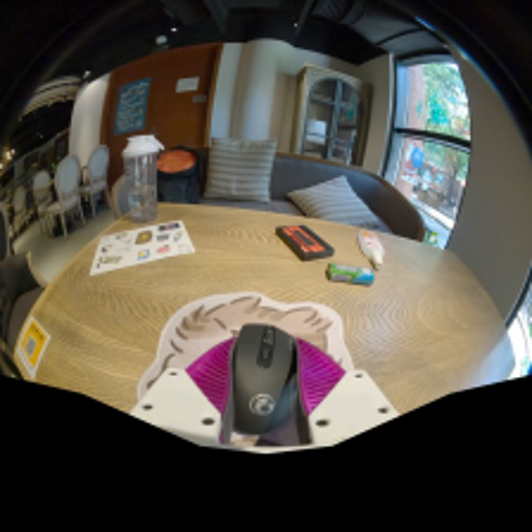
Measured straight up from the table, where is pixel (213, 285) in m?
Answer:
0.000 meters
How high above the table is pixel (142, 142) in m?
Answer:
0.208 meters
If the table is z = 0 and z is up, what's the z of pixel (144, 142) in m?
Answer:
0.208 meters
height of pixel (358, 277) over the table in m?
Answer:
0.015 meters
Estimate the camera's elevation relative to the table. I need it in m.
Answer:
0.210 meters
